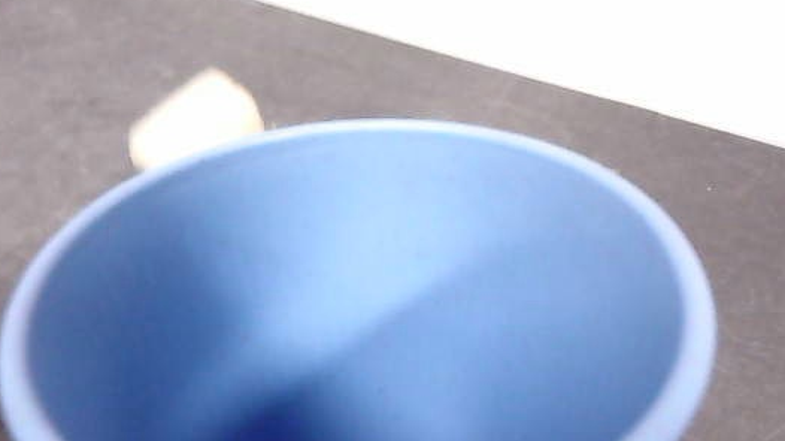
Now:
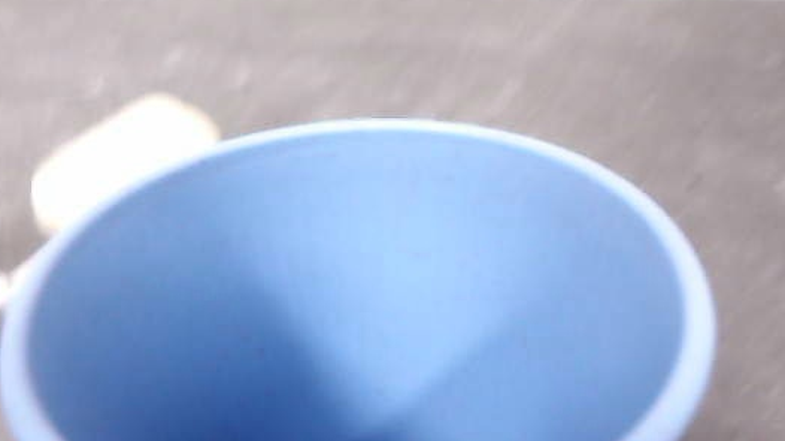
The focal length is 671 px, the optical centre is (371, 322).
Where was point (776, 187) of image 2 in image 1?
hidden
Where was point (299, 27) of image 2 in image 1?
[307, 83]
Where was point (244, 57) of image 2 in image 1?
[270, 109]
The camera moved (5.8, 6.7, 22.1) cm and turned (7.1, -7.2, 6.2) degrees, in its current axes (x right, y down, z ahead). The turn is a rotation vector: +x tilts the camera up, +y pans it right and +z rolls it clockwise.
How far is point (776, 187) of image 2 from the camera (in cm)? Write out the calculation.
In image 1: hidden, so can't triangulate
Depth ≈ 29.8 cm
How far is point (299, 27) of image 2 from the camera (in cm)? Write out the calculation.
In image 1: (307, 83)
Lens distortion: small
Corrected for the turn = (307, 83) rotated by (-7.1, 7.2, -6.2) degrees = (372, 178)
Parallax in y = 178 − 27 = 151 px
Pixels from centre = 178 − 322 = -144 px
Depth = (focal length × move down − pixels from centre × move ahead) / parallax = (671 × 6.7 − (-144) × 22.1) / 151 = (4495.7 − (-3182.4)) / 151 = 7678.1 / 151 = 50.8 cm
